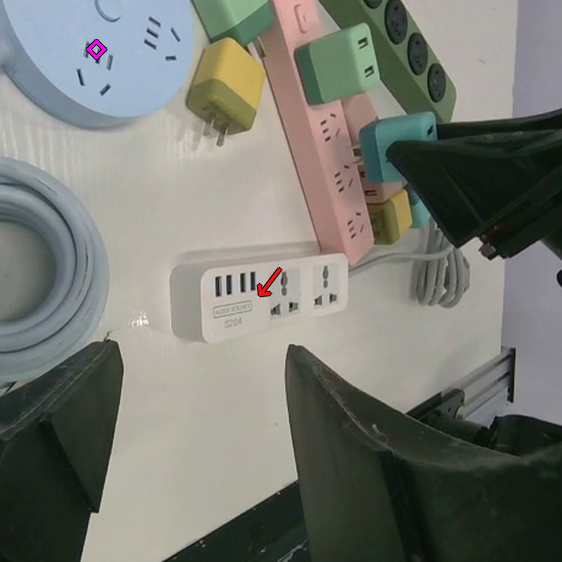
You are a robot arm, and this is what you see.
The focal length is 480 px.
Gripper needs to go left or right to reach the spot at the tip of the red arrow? Right
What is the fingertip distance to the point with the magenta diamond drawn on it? Approximately 17.1 centimeters
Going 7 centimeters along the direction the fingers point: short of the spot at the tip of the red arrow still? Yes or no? Yes
